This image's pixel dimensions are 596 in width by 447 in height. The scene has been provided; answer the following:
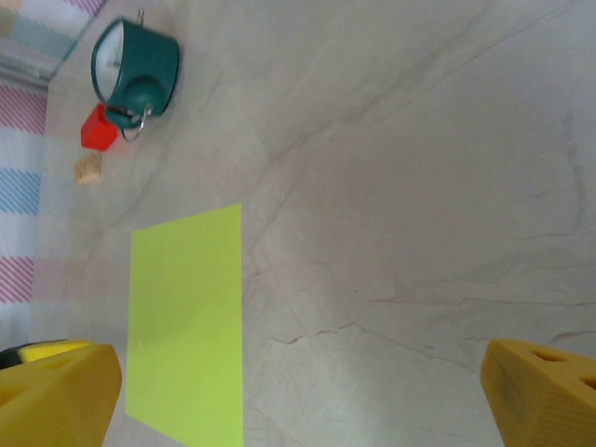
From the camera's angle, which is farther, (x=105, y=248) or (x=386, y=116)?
(x=105, y=248)

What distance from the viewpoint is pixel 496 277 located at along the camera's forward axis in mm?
156

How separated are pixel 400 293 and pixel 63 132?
2.191 feet

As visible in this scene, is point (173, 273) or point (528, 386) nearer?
point (528, 386)

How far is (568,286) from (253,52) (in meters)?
0.256

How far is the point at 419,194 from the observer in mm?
183

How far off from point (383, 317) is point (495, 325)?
5.3 centimetres

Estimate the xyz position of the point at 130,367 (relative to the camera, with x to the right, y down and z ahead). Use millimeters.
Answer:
(-168, 146, 373)

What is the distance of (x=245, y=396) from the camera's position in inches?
9.99

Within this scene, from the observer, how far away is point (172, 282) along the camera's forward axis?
0.334 metres

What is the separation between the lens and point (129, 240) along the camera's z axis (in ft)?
1.328

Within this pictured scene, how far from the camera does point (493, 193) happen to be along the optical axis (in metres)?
0.160

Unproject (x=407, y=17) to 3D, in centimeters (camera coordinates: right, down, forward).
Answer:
(6.2, -11.3, 19.7)

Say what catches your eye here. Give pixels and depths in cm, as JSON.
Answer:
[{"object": "sheet", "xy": [186, 326], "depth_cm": 31.1}, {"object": "clock", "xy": [135, 65], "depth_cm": 33.2}]

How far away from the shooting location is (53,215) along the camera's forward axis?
61.9 centimetres

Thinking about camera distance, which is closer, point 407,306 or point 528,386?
point 528,386

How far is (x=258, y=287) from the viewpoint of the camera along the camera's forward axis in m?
0.256

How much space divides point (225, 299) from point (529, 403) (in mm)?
228
